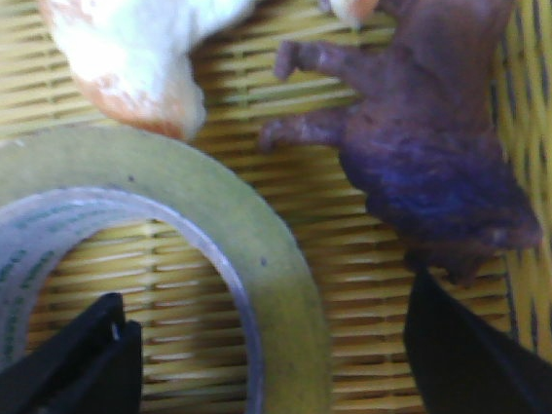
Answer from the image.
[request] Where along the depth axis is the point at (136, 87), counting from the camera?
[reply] around 5 inches
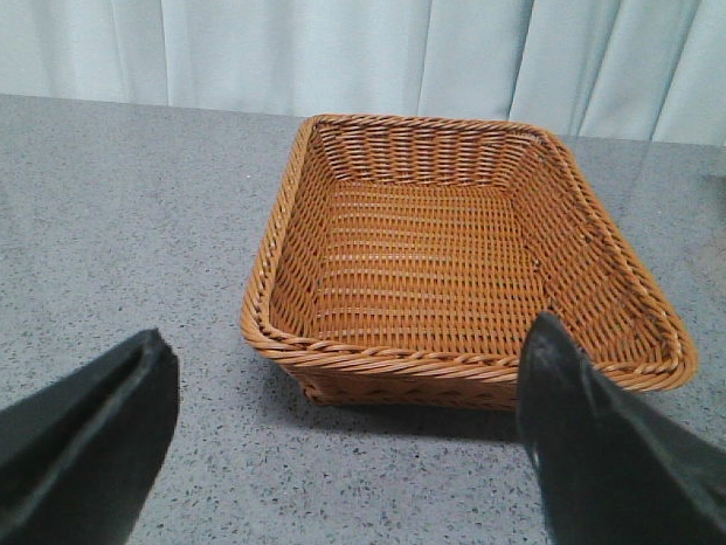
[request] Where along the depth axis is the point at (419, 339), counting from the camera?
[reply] around 15 inches
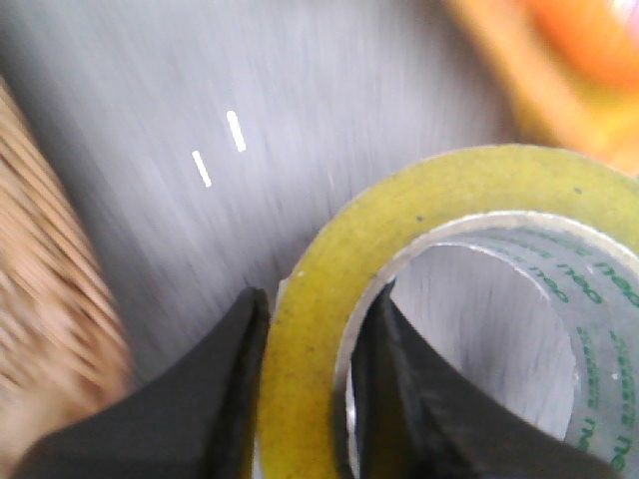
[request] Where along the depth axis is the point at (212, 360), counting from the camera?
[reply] around 3 inches
